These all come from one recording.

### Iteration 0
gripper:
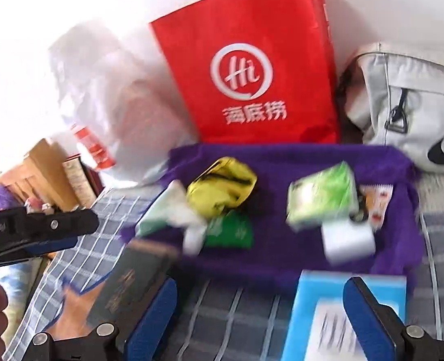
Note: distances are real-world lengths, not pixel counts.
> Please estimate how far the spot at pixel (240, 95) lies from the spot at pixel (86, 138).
26.7 cm

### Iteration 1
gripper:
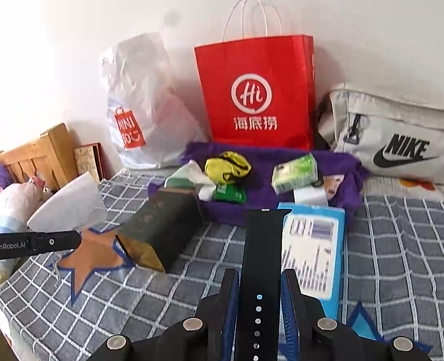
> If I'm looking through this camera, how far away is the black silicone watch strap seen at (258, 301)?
10.4 cm

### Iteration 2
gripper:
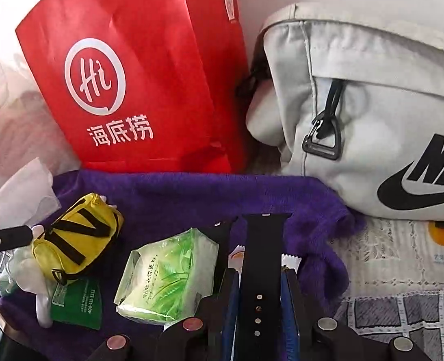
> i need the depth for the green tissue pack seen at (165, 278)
13.8 cm

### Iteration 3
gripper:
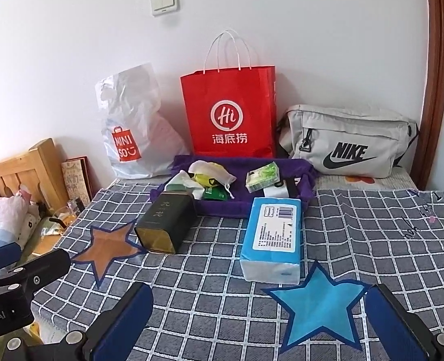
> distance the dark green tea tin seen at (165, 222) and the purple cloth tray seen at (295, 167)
36.2 cm
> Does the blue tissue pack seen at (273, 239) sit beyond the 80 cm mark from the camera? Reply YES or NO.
NO
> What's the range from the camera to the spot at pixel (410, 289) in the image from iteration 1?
20.9 cm

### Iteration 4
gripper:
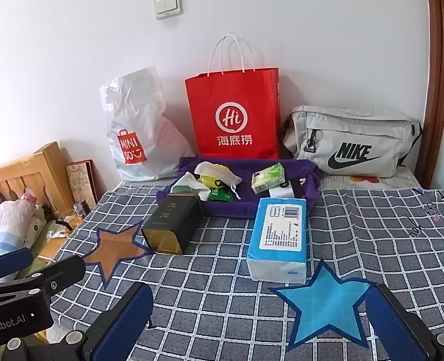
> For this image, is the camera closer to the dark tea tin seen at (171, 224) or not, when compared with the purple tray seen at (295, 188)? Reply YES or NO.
YES
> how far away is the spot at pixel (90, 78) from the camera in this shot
80.1 cm
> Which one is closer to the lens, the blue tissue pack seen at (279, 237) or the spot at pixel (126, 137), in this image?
The blue tissue pack seen at (279, 237)
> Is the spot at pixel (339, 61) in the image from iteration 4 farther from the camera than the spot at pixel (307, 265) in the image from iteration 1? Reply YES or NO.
YES
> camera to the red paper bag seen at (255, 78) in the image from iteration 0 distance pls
31.7 cm
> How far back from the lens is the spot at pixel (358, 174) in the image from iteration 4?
59.2 cm
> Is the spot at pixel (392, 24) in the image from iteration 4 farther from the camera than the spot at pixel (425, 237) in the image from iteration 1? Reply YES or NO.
YES
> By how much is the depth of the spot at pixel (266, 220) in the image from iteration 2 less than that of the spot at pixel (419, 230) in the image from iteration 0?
7.2 cm
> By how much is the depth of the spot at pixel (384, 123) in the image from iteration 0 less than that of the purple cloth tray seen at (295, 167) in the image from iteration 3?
34.5 cm
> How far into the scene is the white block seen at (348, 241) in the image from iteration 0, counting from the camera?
20.8 cm
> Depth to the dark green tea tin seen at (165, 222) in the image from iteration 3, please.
43.9 cm
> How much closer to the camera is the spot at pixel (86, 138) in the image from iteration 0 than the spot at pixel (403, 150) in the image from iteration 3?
16.9 cm
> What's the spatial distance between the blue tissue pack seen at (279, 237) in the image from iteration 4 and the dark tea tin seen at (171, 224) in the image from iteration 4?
19.1 cm
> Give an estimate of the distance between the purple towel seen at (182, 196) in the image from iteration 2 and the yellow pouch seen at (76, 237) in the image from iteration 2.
11.6 cm
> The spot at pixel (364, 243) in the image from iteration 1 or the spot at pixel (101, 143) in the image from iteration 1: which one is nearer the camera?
The spot at pixel (364, 243) in the image from iteration 1
